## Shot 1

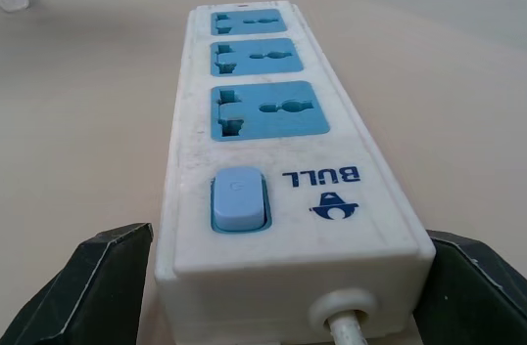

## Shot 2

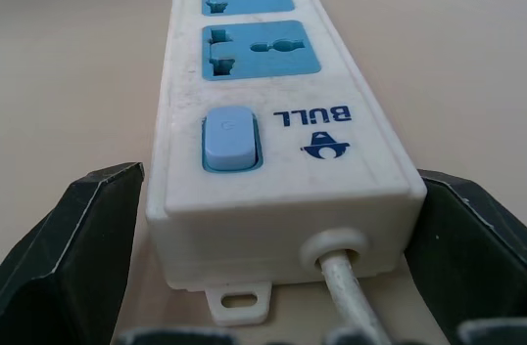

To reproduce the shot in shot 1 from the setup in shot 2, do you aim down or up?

up

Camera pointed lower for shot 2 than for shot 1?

yes

